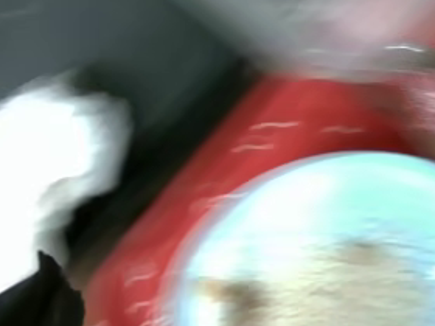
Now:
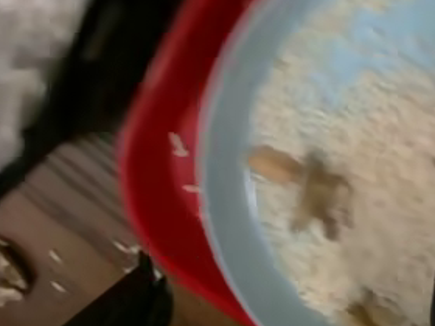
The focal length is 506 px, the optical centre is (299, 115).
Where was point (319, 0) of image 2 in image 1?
[259, 188]
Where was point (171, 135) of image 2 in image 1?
[132, 266]
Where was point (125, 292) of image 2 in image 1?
on the gripper
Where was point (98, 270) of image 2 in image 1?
out of view
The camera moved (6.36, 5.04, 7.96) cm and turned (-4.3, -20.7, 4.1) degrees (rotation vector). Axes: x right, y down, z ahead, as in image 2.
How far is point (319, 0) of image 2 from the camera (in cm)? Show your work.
Same point in image 1: (259, 188)
Lens distortion: small
With the camera's turn undone = (259, 188) rotated by (4.3, 20.7, -4.1) degrees = (450, 147)
Parallax in y = 147 - 0 = 147 px
Pixels from centre = 147 - 115 = 32 px
Depth = (focal length * move down - pixels from centre * move ahead) / parallax = (506 * 5.04 - 32 * 7.96) / 147 = (2550.24 - 254.72) / 147 = 2295.52 / 147 = 15.6 cm
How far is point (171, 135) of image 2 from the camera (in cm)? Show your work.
Same point in image 1: (132, 266)
Lens distortion: small
With the camera's turn undone = (132, 266) rotated by (4.3, 20.7, -4.1) degrees = (331, 224)
Parallax in x = 331 - 171 = 160 px
Pixels from centre = 331 - 299 = 32 px
Depth = (focal length * move right - pixels from centre * move ahead) / parallax = (506 * 6.36 - 32 * 7.96) / 160 = (3218.16 - 254.72) / 160 = 2963.44 / 160 = 18.5 cm
